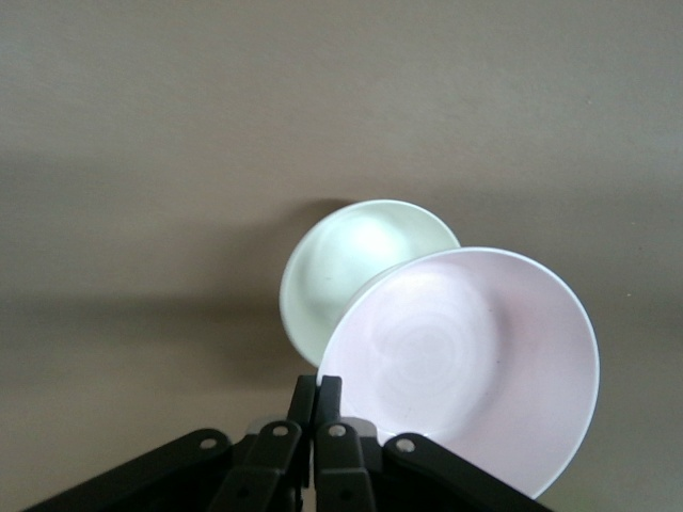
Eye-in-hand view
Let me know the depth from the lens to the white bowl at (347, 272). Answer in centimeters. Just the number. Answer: 26.9
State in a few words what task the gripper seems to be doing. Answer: Stacking or unstacking bowls
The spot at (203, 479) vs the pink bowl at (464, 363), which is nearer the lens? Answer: spot at (203, 479)
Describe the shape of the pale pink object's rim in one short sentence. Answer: The rim is round.
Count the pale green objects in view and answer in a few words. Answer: Just one
